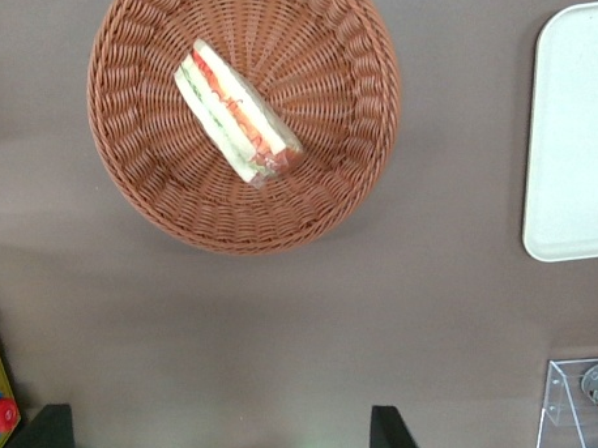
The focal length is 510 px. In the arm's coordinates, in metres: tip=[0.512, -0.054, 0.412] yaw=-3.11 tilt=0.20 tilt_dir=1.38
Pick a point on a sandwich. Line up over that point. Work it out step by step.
Sandwich: pixel (235, 114)
Where the gripper would land: (266, 163)
Error right in the image: about -0.022 m
Error up in the image: about 0.062 m
Image right, in the arm's axes = (cos(yaw), sin(yaw)) = (cos(-3.11), sin(-3.11)) = (-1.000, -0.032)
Image up, in the arm's axes = (-sin(yaw), cos(yaw)) = (0.032, -1.000)
Move = error right * image right + error up * image up = -0.022 * (-1.000, -0.032) + 0.062 * (0.032, -1.000) = (0.024, -0.061) m
Target = tip + move = (0.512, -0.054) + (0.024, -0.061) = (0.536, -0.115) m
Length of the move = sqrt(0.024^2 + (-0.061)^2) = 0.066 m
Already lined up (within 0.02 m)? 0.066 >= 0.02, so no
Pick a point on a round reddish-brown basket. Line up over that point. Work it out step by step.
Round reddish-brown basket: pixel (144, 180)
Where the gripper would land: (266, 163)
Error right in the image: about -0.124 m
Error up in the image: about -0.010 m
Image right, in the arm's axes = (cos(yaw), sin(yaw)) = (cos(-3.11), sin(-3.11)) = (-1.000, -0.032)
Image up, in the arm's axes = (-sin(yaw), cos(yaw)) = (0.032, -1.000)
Move = error right * image right + error up * image up = -0.124 * (-1.000, -0.032) + (-0.010) * (0.032, -1.000) = (0.124, 0.014) m
Target = tip + move = (0.512, -0.054) + (0.124, 0.014) = (0.636, -0.040) m
Length of the move = sqrt(0.124^2 + 0.014^2) = 0.125 m
Already lined up (within 0.02 m)? 0.125 >= 0.02, so no
